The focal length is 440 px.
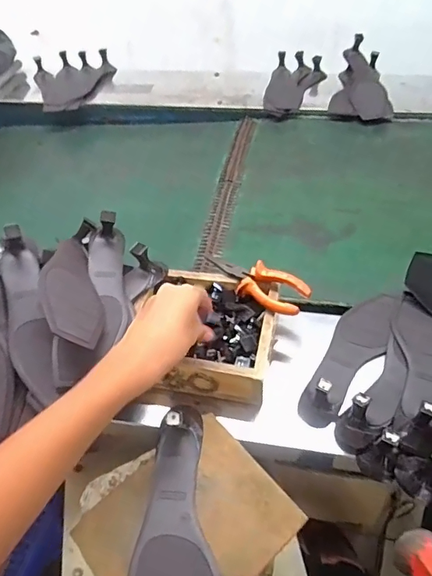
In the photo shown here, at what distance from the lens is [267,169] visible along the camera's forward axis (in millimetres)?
888

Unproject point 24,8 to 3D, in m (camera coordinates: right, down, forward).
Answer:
(-0.813, -1.184, 1.881)

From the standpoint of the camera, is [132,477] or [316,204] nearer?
[132,477]

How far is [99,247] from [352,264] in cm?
40.3

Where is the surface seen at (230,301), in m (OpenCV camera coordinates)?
(0.019, 0.018, 0.579)

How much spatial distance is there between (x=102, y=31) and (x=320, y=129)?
149.2 centimetres

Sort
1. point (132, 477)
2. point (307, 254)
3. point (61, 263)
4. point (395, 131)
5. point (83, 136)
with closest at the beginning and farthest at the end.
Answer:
1. point (132, 477)
2. point (61, 263)
3. point (307, 254)
4. point (395, 131)
5. point (83, 136)

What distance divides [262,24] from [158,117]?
59.86 inches

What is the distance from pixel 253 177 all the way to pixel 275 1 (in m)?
1.748

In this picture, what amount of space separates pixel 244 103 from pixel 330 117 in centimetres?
21.0

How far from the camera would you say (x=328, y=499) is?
992 mm

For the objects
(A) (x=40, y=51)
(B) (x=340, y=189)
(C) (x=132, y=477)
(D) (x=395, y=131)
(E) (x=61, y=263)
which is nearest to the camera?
(C) (x=132, y=477)

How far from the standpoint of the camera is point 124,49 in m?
2.028

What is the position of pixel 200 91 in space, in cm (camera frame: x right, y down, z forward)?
(-3.9, -48.3, 109.0)

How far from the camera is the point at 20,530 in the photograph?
35.6 centimetres

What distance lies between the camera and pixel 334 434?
0.511m

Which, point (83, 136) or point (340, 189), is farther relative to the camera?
point (83, 136)

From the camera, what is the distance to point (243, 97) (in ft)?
3.562

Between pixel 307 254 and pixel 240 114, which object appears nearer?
pixel 307 254

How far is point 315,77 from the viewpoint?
112.1 cm

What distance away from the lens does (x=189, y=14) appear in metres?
2.020

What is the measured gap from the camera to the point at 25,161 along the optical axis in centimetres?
99.8

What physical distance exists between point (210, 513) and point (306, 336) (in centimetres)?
27.0
